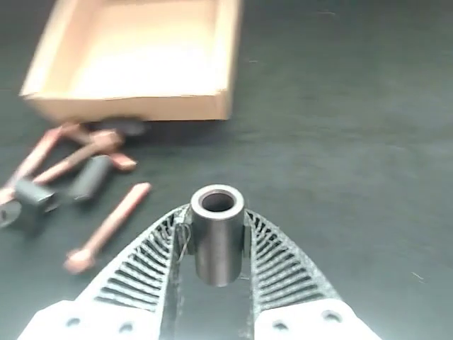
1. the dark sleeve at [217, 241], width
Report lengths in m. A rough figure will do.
0.02 m.
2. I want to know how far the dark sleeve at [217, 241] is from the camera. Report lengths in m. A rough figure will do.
0.12 m.
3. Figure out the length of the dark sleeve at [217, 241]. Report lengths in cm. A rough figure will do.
4 cm.
